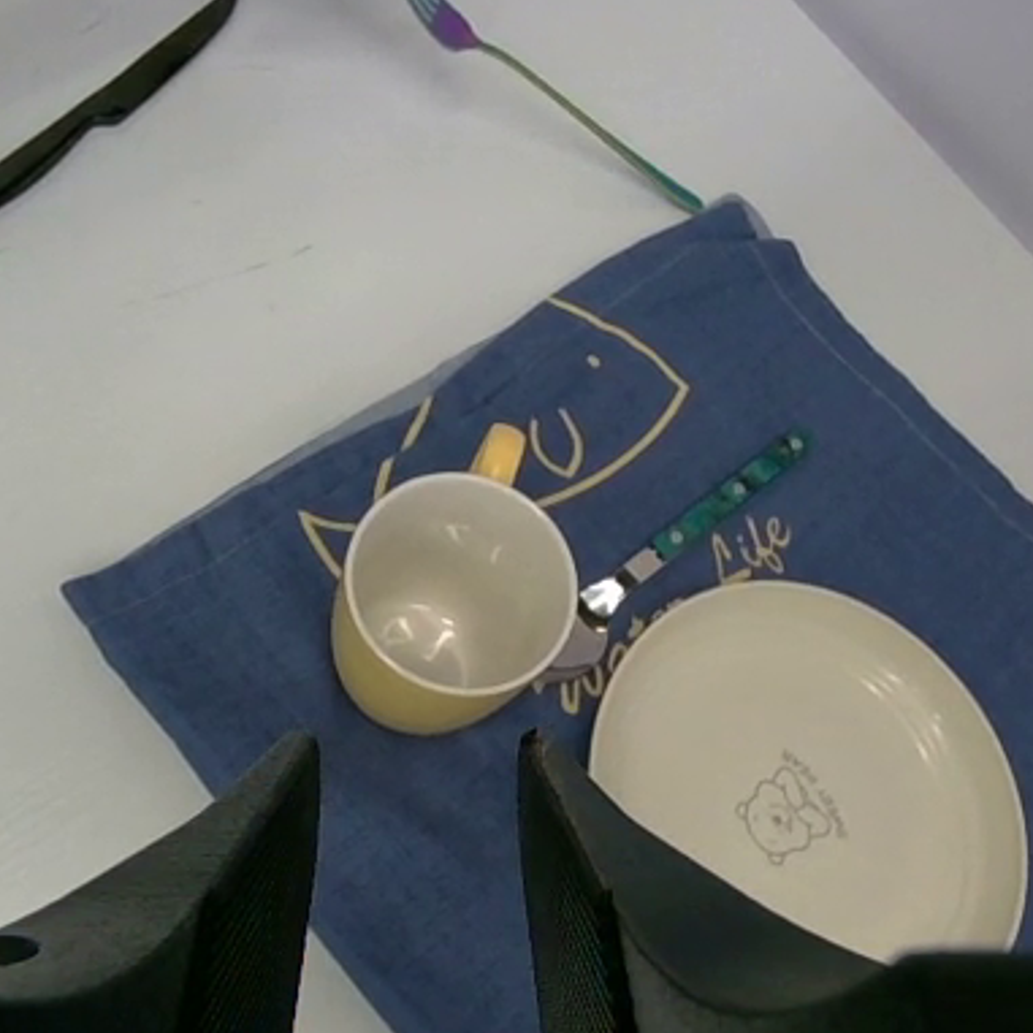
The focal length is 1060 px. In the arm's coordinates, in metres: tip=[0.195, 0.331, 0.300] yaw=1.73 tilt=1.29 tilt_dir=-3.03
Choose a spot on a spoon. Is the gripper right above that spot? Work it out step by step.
Spoon: pixel (703, 511)
Where the gripper would land: (301, 948)
Error right in the picture ≈ 0.178 m
Error up in the picture ≈ 0.199 m
Picture right, in the arm's axes = (cos(yaw), sin(yaw)) = (cos(1.73), sin(1.73)) = (-0.159, 0.987)
Picture up, in the arm's axes = (-sin(yaw), cos(yaw)) = (-0.987, -0.159)
Move = error right × picture right + error up × picture up = 0.178 × (-0.159, 0.987) + 0.199 × (-0.987, -0.159) = (-0.225, 0.144) m
New position = tip + move = (0.195, 0.331) + (-0.225, 0.144) = (-0.030, 0.475) m
Distance to move = √((-0.225)² + 0.144²) = 0.267 m
Lined up (within 0.02 m)? 0.267 ≥ 0.02, so no
